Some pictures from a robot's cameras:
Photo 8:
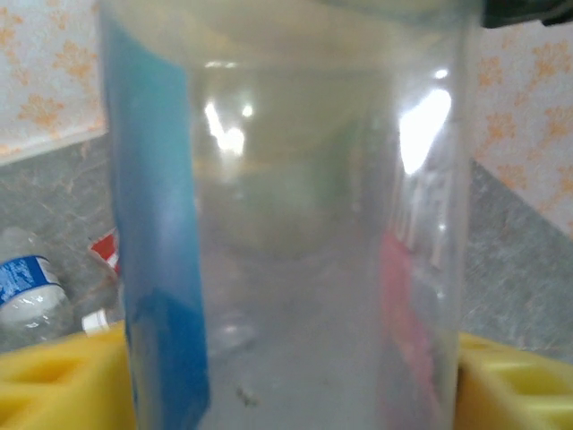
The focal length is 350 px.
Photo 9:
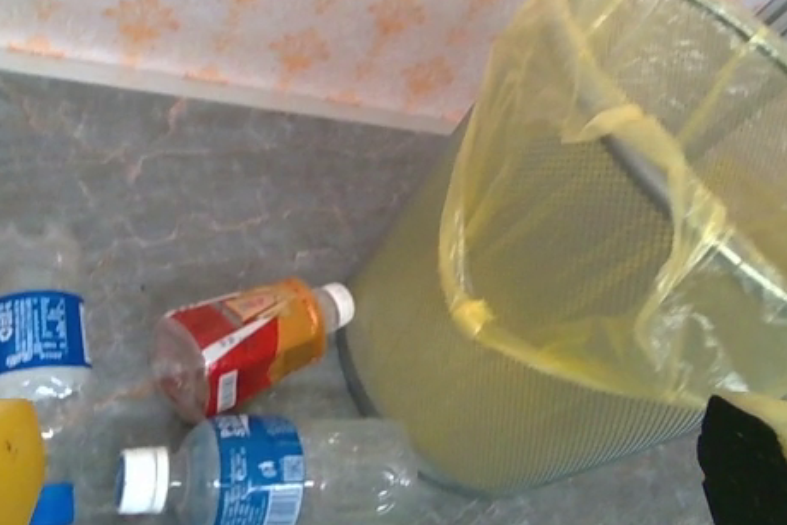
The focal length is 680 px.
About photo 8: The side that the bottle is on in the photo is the left.
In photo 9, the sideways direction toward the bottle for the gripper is left.
